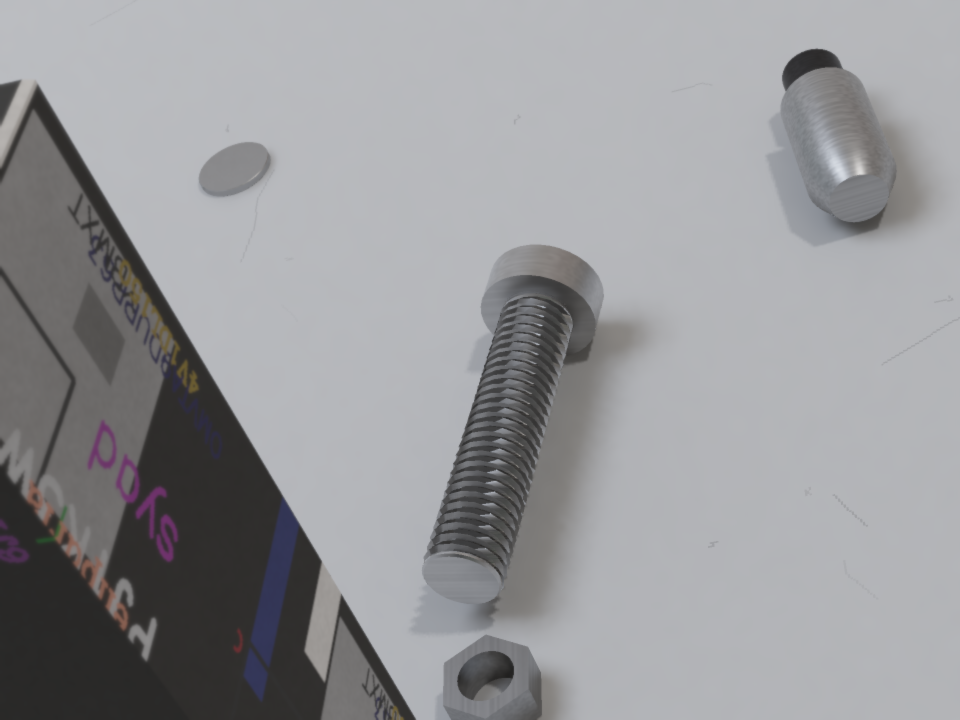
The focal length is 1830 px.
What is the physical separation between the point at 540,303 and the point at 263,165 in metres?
0.13

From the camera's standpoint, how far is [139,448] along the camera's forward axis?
0.618 feet

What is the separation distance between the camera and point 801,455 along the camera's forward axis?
0.35 metres

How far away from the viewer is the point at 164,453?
7.62 inches

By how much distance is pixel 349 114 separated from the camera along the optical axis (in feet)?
1.59

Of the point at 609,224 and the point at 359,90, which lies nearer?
the point at 609,224

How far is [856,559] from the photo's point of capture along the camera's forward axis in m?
0.33

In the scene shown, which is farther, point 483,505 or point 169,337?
point 483,505

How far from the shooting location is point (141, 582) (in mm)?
184

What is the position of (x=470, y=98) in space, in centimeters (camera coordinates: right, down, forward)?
(-0.2, -6.8, 47.3)

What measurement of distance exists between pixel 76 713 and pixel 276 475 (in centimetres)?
20.5

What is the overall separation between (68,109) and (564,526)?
9.69 inches

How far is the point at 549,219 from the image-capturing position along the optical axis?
1.403 ft

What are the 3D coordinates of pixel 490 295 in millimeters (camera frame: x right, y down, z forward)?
(2, -14, 384)

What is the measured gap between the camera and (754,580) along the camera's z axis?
0.34m

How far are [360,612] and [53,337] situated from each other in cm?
19.3

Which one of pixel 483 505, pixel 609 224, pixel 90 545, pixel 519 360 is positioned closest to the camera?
pixel 90 545
